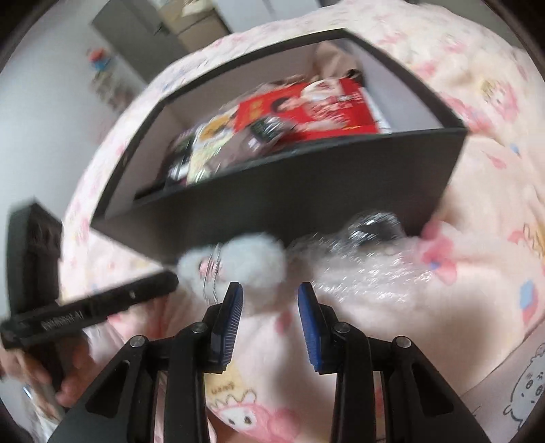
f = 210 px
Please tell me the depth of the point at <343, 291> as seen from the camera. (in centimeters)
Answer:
That's 13.7 centimeters.
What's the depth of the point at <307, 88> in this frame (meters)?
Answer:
I'd say 0.187 meters.
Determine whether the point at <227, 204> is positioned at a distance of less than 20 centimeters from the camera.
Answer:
yep
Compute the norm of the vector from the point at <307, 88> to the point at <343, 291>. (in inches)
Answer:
Best guess: 8.0 inches.
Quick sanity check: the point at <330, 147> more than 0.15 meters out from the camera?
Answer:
nope
